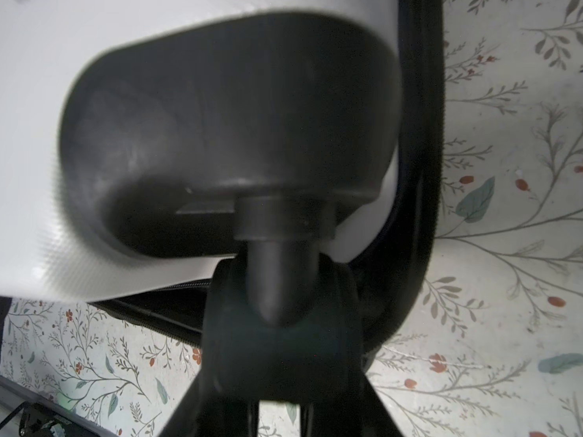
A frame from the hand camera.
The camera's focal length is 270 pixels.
Looking at this photo, is point <21, 71> or point <492, 314> farther from where the picture was taken?
Answer:
point <492, 314>
Give me the depth of point <514, 262>. Roughly is fine.
Answer:
18 cm
Report the depth value at point <260, 376>. Roughly is fine.
Answer:
6 cm
Estimate how far from the lens point <374, 410> is. Roughly is fine.
Answer:
6 cm
the depth at point <98, 370>? Roughly is fine.
Answer:
36 cm
How far is point <440, 255> from me, looking through this camera? Roughly is fine.
Answer:
20 cm
What's the spatial distance between point <374, 410> and point <440, 255>? Roughly is fine.
Answer:
17 cm
